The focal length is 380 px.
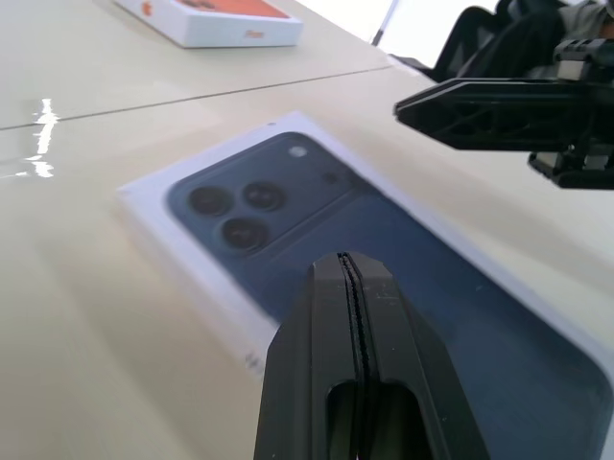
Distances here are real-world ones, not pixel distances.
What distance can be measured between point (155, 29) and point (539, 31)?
88.8 centimetres

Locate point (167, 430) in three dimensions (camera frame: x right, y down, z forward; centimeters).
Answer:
(-4.1, 5.8, 11.0)

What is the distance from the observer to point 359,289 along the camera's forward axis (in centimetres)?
7.4

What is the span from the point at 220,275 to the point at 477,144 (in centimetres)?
12.4

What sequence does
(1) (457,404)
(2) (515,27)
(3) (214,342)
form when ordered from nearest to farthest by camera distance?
(1) (457,404), (3) (214,342), (2) (515,27)

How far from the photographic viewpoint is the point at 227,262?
0.143 m

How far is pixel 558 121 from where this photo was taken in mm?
153

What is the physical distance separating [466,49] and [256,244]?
3.943 feet

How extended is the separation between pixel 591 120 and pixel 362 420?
0.159 metres

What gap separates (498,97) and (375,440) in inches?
5.65

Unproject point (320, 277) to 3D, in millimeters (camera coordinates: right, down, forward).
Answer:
(3, 9, 78)

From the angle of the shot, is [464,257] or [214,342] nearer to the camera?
[214,342]

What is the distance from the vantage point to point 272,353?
0.212ft

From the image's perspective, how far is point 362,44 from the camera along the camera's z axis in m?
0.610

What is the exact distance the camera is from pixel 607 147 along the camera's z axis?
0.157 metres

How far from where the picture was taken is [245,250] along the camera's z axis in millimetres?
146

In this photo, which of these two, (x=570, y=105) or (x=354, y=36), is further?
(x=354, y=36)

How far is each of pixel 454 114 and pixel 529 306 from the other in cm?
8.9

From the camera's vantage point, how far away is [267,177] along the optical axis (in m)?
0.174

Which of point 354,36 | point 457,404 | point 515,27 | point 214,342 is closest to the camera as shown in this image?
point 457,404

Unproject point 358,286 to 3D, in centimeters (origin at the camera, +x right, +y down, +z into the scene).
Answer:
(1.0, 1.1, 7.5)

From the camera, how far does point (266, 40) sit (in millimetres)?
402

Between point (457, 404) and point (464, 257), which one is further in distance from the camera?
point (464, 257)
